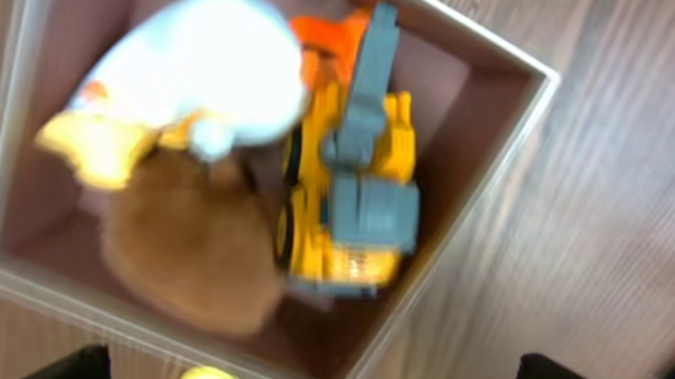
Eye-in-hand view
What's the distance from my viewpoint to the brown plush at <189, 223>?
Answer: 20.9 cm
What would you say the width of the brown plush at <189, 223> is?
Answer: 8.4 cm
